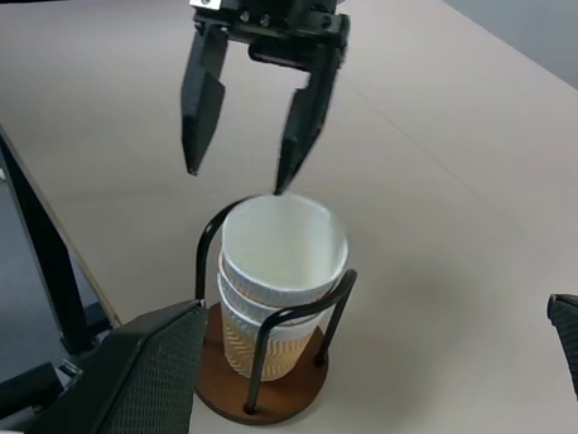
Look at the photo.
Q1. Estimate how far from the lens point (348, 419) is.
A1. 0.327 metres.

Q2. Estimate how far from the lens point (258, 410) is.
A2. 0.317 metres.

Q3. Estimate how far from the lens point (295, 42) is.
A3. 0.265 metres.

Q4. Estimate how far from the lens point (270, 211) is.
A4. 0.272 metres.

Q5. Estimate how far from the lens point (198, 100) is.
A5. 0.273 metres.

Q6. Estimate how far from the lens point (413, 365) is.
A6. 0.361 metres.

